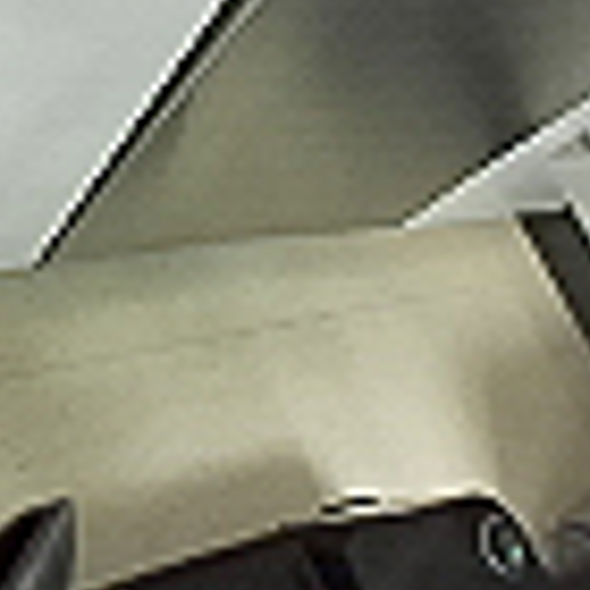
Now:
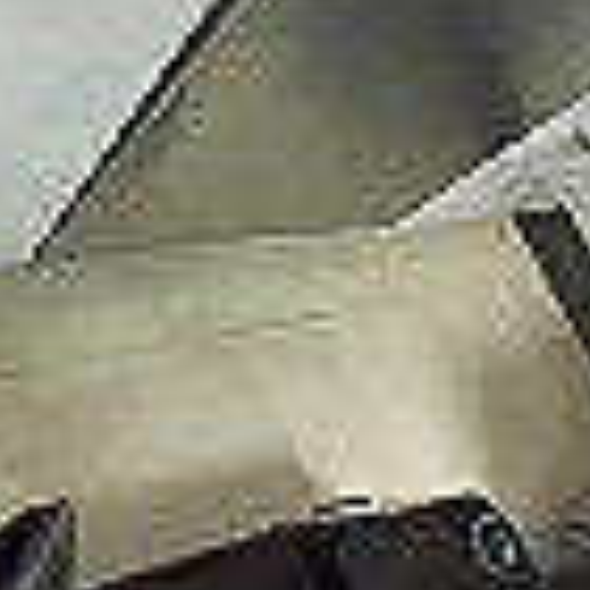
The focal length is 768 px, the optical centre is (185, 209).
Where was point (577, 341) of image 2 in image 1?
[585, 343]
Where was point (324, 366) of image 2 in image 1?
[331, 367]
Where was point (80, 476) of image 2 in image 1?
[87, 475]
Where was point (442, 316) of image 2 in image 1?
[449, 316]
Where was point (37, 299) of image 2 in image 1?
[46, 299]
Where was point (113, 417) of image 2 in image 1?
[122, 417]
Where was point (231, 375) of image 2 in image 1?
[239, 375]
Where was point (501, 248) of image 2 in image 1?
[509, 248]
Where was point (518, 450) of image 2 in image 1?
[525, 451]
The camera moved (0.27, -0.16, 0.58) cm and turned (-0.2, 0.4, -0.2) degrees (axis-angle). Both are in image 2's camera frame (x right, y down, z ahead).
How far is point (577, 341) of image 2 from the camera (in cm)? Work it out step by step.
In image 1: (585, 343)
Lens distortion: small
Without the rotation = (585, 343) rotated by (0.2, -0.4, 0.2) degrees = (578, 341)
Shift in x = 578 - 577 = 1 px, too small to triangulate
Depth: about 146.5 cm
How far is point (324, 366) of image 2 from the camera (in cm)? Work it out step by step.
In image 1: (331, 367)
Lens distortion: small
Without the rotation = (331, 367) rotated by (0.2, -0.4, 0.2) degrees = (325, 365)
Shift in x = 325 - 324 = 1 px, too small to triangulate
Depth: about 112.9 cm
